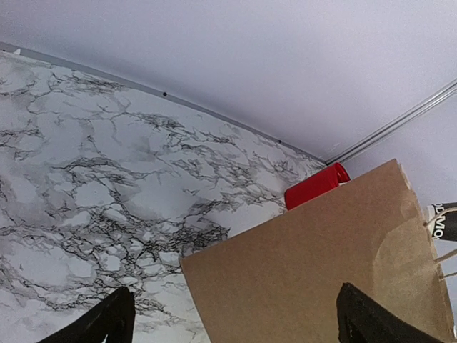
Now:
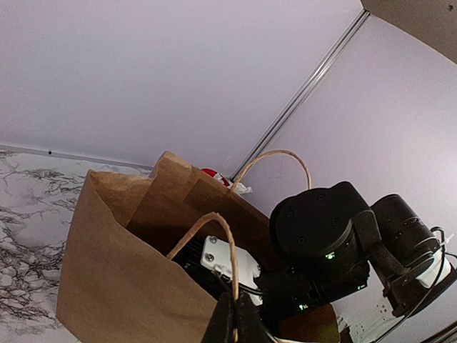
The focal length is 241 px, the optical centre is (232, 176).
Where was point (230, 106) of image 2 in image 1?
[363, 98]
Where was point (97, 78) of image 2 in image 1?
[254, 28]
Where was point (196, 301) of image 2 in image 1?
moved
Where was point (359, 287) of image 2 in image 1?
moved
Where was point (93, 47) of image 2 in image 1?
out of view
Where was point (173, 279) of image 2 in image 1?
moved
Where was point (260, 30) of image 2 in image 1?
[420, 37]
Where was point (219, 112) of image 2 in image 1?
[351, 101]
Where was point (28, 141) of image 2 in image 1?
[142, 76]
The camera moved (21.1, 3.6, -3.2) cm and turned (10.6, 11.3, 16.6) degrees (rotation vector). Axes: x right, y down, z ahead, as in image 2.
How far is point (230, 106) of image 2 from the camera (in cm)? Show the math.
In image 1: (363, 98)
Lens distortion: too large to triangulate
Estimated depth ≈ 79.1 cm
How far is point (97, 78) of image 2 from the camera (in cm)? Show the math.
In image 1: (254, 28)
Lens distortion: too large to triangulate
Estimated depth ≈ 48.8 cm
